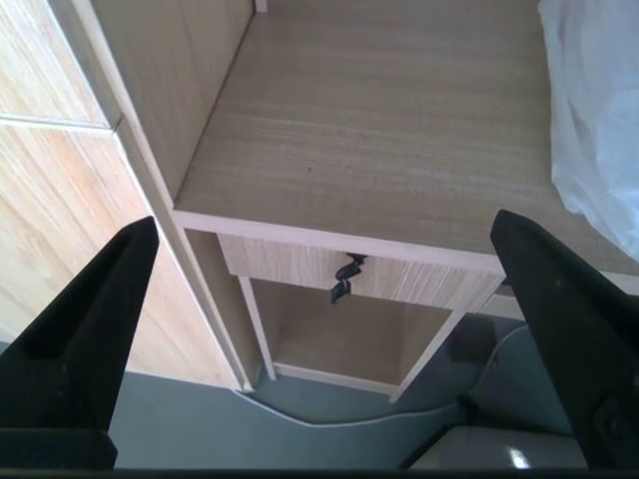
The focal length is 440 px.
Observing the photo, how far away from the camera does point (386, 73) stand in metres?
0.52

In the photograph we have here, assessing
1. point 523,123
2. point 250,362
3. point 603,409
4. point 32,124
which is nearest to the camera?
point 603,409

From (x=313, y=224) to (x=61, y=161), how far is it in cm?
22.0

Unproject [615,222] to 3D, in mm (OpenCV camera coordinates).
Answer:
(236, -13, 364)

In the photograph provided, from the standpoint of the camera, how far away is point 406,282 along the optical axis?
1.581 ft

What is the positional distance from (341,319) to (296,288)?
0.13 m

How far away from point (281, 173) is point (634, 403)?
0.37 m

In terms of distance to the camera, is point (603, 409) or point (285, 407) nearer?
point (603, 409)

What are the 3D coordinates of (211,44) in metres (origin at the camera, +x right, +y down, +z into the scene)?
(-0.115, -0.205, 0.445)

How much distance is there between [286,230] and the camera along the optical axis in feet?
1.31

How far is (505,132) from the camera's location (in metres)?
0.47

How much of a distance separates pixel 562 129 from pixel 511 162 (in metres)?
0.05

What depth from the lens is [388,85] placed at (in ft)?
1.66

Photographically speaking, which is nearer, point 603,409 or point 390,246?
point 603,409

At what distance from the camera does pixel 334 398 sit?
1.02m

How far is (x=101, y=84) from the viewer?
276 millimetres

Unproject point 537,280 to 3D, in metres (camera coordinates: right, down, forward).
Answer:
(0.054, 0.010, 0.112)

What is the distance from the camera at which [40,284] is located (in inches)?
22.14

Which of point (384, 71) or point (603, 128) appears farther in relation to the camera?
point (384, 71)

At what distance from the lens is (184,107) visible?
397mm

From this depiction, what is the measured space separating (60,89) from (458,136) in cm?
37.2

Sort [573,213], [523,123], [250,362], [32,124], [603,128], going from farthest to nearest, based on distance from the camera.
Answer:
[250,362], [523,123], [573,213], [603,128], [32,124]

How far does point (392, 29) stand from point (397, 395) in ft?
2.39
